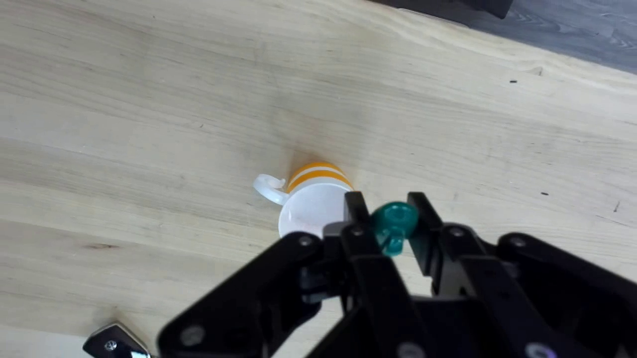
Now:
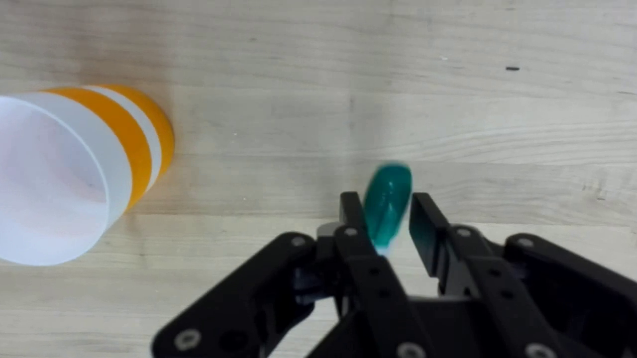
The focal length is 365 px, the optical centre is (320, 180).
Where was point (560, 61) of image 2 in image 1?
[570, 194]
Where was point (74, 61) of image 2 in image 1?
[310, 147]
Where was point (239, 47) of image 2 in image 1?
[404, 156]
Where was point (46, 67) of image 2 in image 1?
[292, 147]
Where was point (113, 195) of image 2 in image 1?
hidden
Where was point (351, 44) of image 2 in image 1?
[464, 165]
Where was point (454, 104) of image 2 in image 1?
[511, 207]
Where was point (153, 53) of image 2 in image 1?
[355, 151]
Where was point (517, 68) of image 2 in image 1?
[548, 194]
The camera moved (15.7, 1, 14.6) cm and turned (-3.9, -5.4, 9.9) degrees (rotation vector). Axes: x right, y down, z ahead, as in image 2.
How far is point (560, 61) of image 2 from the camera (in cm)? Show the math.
Same point in image 1: (570, 194)
Lens distortion: small
Corrected for the turn = (570, 194) rotated by (3.9, 5.4, -9.9) degrees = (622, 120)
Parallax in x = 622 - 560 = 62 px
Pixels from centre = 622 - 320 = 302 px
Depth = (focal length * move right - pixels from centre * move ahead) / parallax = (365 * 15.7 - 302 * 14.6) / 62 = (5730.5 - 4409.2) / 62 = 1321.3 / 62 = 21.3 cm
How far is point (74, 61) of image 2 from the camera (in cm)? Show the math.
Same point in image 1: (310, 147)
Lens distortion: small
Corrected for the turn = (310, 147) rotated by (3.9, 5.4, -9.9) degrees = (337, 121)
Parallax in x = 337 - 74 = 263 px
Pixels from centre = 337 - 320 = 17 px
Depth = (focal length * move right - pixels from centre * move ahead) / parallax = (365 * 15.7 - 17 * 14.6) / 263 = (5730.5 - 248.2) / 263 = 5482.3 / 263 = 20.8 cm
